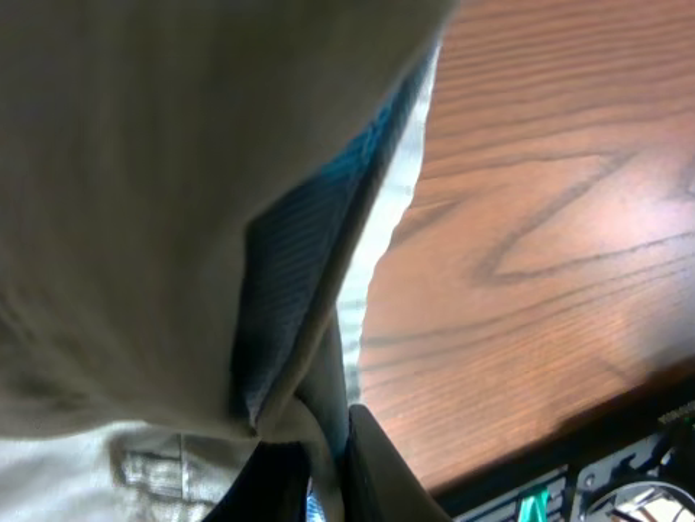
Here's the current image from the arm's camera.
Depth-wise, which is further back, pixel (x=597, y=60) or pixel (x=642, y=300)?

pixel (x=642, y=300)

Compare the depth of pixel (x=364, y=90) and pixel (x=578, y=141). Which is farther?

pixel (x=578, y=141)

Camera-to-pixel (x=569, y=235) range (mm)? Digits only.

269

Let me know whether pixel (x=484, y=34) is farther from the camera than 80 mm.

yep

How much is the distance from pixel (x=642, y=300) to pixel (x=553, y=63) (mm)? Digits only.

188

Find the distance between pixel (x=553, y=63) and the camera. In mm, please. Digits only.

218

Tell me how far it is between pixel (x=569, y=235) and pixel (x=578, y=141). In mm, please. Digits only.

53

